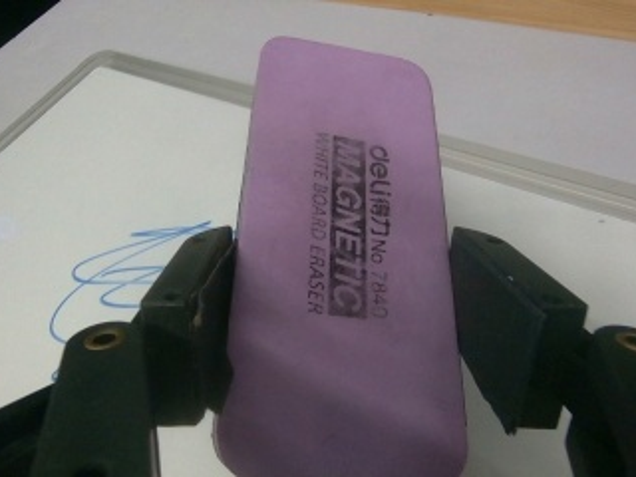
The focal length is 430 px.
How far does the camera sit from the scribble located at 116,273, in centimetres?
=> 21.7 cm
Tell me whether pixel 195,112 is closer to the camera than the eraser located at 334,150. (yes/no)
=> no
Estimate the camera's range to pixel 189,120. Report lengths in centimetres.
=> 27.1 cm
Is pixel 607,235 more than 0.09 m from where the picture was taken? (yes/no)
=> yes
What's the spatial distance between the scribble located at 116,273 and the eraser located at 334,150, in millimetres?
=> 163 mm
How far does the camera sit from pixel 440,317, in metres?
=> 0.089 m
